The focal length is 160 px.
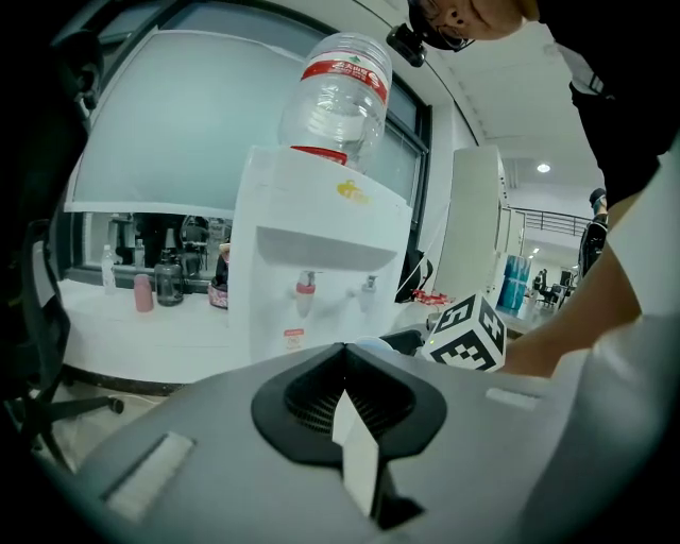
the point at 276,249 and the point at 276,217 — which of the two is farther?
the point at 276,249

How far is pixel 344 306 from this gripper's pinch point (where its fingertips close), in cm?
19.0

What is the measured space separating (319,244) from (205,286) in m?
0.788

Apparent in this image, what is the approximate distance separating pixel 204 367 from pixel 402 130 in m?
1.910

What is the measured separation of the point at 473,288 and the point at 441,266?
32.0 centimetres

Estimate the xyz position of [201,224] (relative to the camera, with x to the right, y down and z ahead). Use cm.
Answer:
(-73.9, -24.2, 66.7)

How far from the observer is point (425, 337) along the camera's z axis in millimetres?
227

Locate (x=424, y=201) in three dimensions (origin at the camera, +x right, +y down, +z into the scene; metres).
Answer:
(0.791, -0.667, 1.371)

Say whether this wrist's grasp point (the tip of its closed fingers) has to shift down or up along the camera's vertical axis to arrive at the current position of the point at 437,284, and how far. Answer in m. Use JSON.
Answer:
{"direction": "down", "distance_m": 0.063}

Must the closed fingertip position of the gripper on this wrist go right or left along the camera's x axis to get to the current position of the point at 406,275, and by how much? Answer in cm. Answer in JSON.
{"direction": "right", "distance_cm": 43.6}

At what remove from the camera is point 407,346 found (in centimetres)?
25.7

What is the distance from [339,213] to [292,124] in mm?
214

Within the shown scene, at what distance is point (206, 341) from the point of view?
16.60 inches

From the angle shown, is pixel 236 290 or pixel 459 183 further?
pixel 459 183

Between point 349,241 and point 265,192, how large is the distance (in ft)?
0.418

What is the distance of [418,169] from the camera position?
1.355 metres

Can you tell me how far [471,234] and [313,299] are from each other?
1369mm

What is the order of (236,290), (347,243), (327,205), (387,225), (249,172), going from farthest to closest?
(387,225)
(347,243)
(327,205)
(236,290)
(249,172)

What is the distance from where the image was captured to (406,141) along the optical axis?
1202 mm

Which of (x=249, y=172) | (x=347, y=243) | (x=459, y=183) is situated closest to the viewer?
(x=249, y=172)

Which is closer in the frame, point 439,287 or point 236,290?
point 236,290

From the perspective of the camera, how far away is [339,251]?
0.249 meters

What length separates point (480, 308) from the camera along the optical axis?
0.135 meters

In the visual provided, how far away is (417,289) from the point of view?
3.620 ft

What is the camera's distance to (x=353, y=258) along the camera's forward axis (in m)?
0.273

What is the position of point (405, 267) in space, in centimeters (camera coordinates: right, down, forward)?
(44.4, -2.4, 107.9)

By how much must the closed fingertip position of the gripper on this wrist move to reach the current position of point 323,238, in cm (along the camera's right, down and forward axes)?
(-3.3, -9.7, 10.2)
